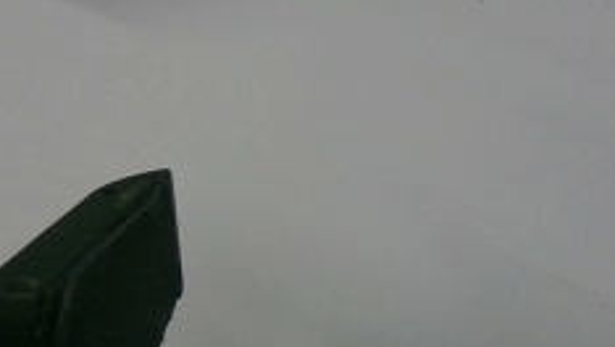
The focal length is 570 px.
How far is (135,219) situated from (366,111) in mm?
143

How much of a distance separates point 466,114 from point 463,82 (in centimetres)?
1.8

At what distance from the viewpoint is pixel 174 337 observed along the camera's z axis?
15.6 centimetres

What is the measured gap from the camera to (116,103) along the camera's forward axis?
8.58 inches

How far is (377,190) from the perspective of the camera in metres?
0.187

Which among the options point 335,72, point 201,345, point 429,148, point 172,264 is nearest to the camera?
point 172,264

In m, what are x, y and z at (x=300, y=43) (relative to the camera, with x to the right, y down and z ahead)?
(-0.002, -0.055, 0.240)

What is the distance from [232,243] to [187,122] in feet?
0.183

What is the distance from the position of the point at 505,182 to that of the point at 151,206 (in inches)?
5.37

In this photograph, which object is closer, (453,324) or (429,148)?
(453,324)

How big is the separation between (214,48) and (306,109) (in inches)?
2.07

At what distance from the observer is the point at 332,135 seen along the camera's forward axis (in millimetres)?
204

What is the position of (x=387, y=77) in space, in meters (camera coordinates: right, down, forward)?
(0.032, -0.038, 0.225)

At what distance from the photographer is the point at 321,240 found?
0.575 feet

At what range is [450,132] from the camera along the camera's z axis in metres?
0.204

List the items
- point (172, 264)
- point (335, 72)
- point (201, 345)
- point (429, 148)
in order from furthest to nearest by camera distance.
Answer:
point (335, 72) → point (429, 148) → point (201, 345) → point (172, 264)

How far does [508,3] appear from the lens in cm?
25.8

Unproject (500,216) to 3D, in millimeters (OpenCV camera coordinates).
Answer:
(62, 14, 179)

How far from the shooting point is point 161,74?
22.8cm

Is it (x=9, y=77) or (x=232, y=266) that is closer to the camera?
(x=232, y=266)

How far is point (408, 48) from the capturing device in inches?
9.30
